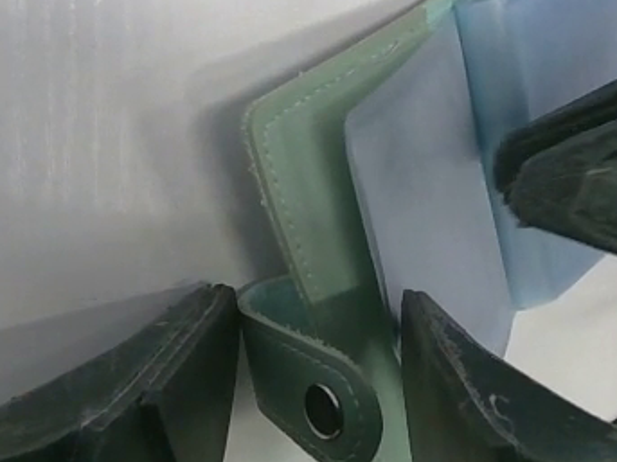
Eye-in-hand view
> What depth would a depth sensor at the camera report for the card holder at (x=317, y=322)?
Options: 35.4 cm | 9.1 cm | 14.3 cm | 22.5 cm
14.3 cm
> The card holder at (x=317, y=322) sideways from the fingers: how far in centimeters?
Right by 0.1 cm
